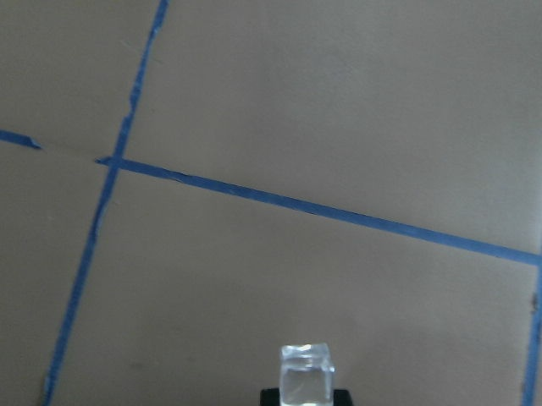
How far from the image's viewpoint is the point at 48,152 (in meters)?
0.375

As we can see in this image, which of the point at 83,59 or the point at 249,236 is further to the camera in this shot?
the point at 83,59

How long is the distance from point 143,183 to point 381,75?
250 millimetres

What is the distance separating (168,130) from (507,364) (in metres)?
0.371

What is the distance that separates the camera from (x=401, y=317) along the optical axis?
1.135 feet

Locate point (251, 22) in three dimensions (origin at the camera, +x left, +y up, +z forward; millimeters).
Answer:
(20, 179, 390)

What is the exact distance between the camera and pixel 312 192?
36.4 cm

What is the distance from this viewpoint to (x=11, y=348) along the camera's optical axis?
1.142 feet

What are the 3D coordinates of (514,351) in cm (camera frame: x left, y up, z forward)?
(-21.1, -13.1, 34.0)

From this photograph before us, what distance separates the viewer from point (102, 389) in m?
0.341

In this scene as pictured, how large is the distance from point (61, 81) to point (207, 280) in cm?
24.4

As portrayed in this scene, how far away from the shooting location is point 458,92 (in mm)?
375

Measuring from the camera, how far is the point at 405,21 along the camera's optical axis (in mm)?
387

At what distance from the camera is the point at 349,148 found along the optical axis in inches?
14.54

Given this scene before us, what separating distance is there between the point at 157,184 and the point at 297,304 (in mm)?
170

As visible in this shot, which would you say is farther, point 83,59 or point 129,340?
point 83,59

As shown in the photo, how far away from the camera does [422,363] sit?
340 millimetres

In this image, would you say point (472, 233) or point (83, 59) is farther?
point (83, 59)

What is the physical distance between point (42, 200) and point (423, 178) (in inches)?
14.06

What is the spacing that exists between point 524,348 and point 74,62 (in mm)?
497

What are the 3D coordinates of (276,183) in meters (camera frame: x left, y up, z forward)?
(-0.004, 0.017, 0.366)
